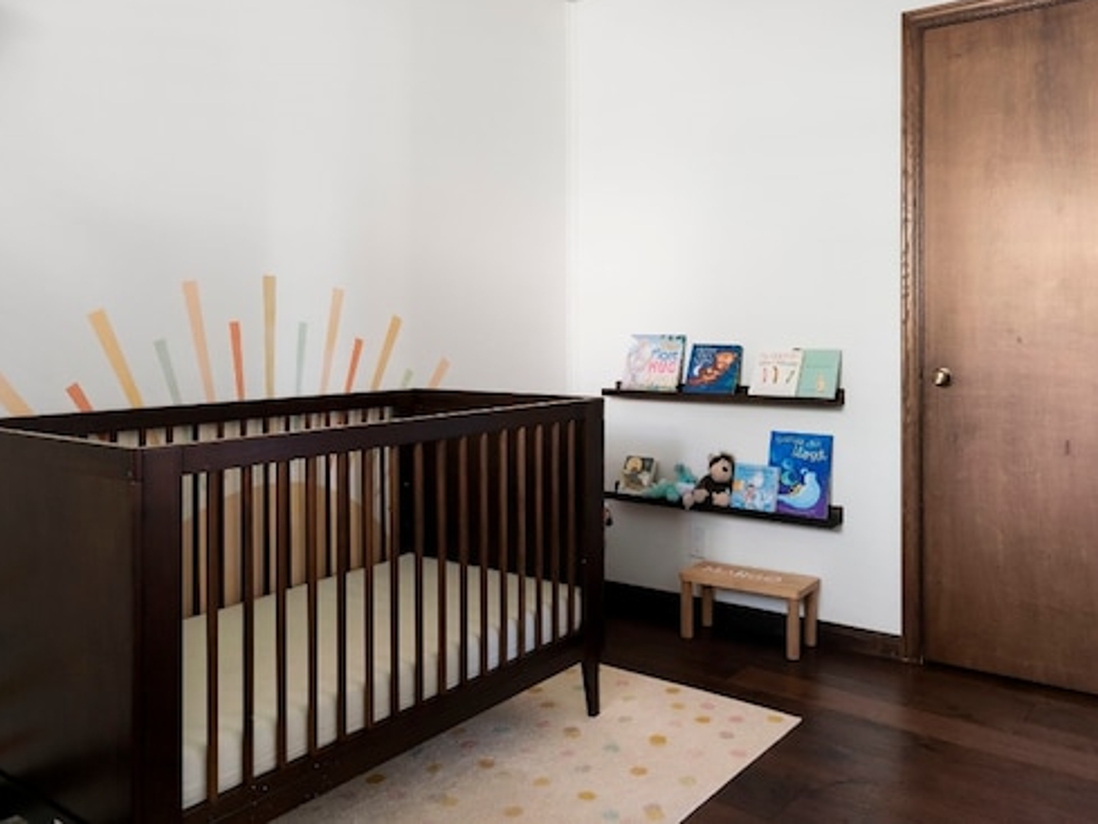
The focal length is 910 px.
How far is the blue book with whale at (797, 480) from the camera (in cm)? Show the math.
Edge pixels: (801, 431), (801, 517)
Actual span ~ 29.2 cm
Span in pixels = 517 - 431 = 86 px
Distance from the camera = focal length * actual span / span in pixels = 910 * 29.2 / 86 = 309.0 cm
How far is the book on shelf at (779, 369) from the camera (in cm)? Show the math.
Edge pixels: (752, 372), (801, 372)
Actual span ~ 16.8 cm
Span in pixels = 801 - 752 = 49 px
Distance from the camera = focal length * actual span / span in pixels = 910 * 16.8 / 49 = 312.0 cm
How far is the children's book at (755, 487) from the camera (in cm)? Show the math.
Edge pixels: (758, 464), (754, 511)
Actual span ~ 16.7 cm
Span in pixels = sqrt((758 - 754)**2 + (511 - 464)**2) = 47 px
Distance from the camera = focal length * actual span / span in pixels = 910 * 16.7 / 47 = 323.3 cm
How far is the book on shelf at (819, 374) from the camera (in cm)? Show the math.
Edge pixels: (818, 348), (818, 399)
Actual span ~ 17.1 cm
Span in pixels = 399 - 348 = 51 px
Distance from the camera = focal length * actual span / span in pixels = 910 * 17.1 / 51 = 305.1 cm
